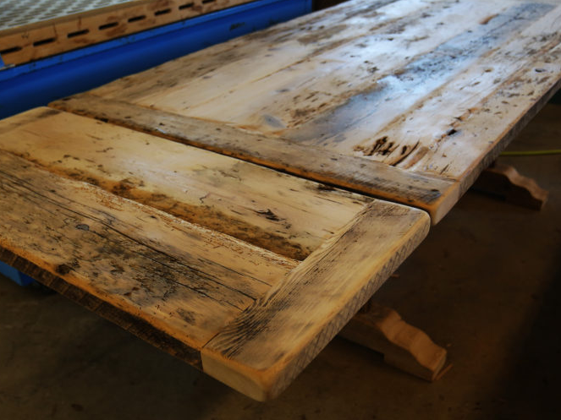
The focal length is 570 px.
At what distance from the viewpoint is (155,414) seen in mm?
1681

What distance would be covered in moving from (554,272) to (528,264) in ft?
0.33

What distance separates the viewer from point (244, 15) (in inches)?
101

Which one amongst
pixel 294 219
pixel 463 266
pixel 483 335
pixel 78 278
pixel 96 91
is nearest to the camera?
pixel 78 278

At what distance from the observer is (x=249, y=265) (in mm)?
864

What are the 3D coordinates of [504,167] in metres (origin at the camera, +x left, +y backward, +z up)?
(-1.04, -2.67, 0.20)

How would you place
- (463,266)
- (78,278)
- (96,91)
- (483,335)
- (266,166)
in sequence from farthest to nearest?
(463,266) > (483,335) > (96,91) > (266,166) > (78,278)

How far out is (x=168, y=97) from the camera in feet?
5.10

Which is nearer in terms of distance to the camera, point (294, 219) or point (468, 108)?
point (294, 219)

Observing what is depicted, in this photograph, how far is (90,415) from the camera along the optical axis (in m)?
1.68

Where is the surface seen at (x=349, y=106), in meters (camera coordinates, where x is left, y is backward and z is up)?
(-0.17, -1.44, 0.26)

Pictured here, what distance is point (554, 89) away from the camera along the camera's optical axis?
4.97 feet

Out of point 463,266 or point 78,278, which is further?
point 463,266

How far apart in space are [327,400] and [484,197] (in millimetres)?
1499

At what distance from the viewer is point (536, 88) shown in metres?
1.47

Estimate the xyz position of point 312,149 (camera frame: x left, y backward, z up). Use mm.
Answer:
(-69, -1229, 130)

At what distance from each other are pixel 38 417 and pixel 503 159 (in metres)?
2.49

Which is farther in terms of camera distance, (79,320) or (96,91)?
(79,320)

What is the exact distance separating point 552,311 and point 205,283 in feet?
5.38

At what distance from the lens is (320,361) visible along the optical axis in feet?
6.08

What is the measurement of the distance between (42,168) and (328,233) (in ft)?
2.07

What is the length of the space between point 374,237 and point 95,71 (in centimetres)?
143

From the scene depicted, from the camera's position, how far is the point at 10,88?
176 cm
